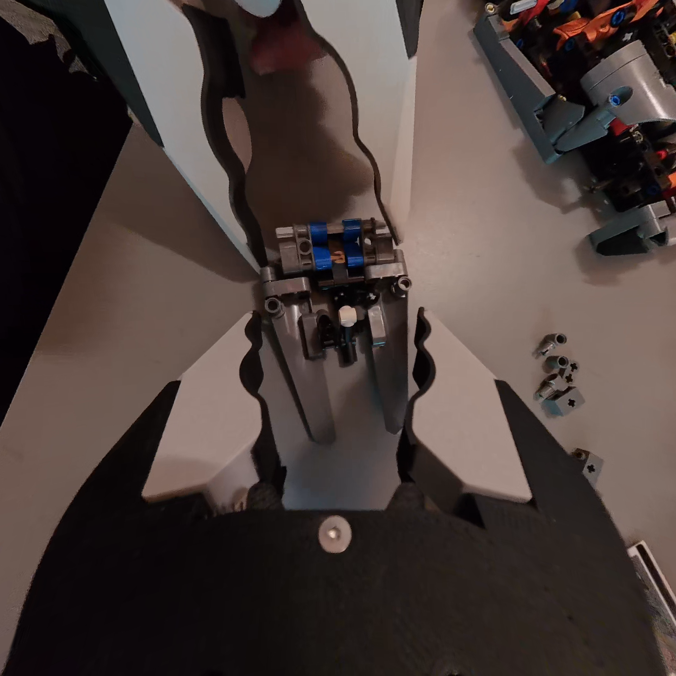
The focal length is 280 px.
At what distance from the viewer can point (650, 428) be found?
0.169 m

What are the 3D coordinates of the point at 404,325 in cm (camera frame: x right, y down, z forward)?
(3.5, -0.7, 15.1)

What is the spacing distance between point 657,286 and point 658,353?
1.69 inches

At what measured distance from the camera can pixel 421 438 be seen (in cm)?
7.1

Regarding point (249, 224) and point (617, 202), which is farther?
point (617, 202)

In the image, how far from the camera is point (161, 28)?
87mm

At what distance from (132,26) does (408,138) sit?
0.308 feet

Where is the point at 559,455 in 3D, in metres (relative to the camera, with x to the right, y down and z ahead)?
(0.052, 0.028, 0.067)

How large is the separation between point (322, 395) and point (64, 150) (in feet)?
0.969

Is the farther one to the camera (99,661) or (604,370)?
(604,370)

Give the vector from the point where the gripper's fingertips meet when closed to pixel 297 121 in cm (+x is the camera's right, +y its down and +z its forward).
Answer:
(-2.5, -11.3, 1.6)

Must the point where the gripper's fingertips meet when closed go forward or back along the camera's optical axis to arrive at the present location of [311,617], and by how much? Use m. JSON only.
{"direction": "back", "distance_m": 0.112}

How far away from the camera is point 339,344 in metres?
0.145

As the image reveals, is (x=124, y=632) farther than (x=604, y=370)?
No

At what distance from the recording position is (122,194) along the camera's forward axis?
154mm

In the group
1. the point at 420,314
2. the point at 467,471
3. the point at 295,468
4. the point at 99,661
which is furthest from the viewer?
the point at 295,468

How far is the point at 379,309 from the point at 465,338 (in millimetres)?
58

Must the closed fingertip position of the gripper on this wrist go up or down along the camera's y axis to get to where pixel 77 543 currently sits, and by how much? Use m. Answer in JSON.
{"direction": "down", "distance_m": 0.052}

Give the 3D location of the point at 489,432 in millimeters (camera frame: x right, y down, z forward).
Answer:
(39, 24, 72)

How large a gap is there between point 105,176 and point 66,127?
1.55 inches

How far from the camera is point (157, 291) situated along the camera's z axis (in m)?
0.151

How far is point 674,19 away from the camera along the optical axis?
6.27 inches

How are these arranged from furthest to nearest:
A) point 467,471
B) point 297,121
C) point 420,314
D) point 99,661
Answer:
point 297,121 → point 420,314 → point 467,471 → point 99,661

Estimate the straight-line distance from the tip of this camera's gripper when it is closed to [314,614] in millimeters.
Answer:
124

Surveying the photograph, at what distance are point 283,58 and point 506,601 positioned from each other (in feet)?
0.653

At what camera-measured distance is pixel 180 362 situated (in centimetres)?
14.8

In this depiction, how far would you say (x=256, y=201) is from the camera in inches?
6.34
